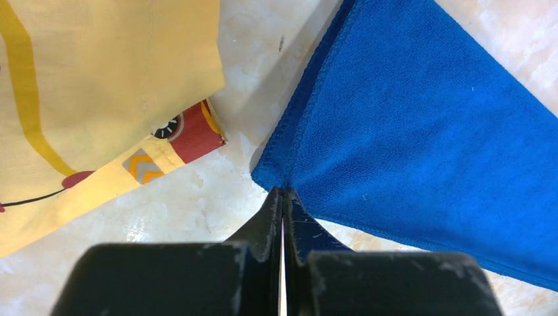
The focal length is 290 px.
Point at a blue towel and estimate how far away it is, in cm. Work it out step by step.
Position in the image: (411, 147)
Endpoints: (401, 242), (466, 33)
Apparent span = sqrt((466 - 401)^2 + (242 - 33)^2) = 219 px
Physical span: about 16.0 cm
Distance = focal length * physical span / apparent span = 290 * 16.0 / 219 = 21.2 cm
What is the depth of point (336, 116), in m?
0.178
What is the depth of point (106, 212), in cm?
17.4
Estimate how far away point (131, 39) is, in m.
0.124
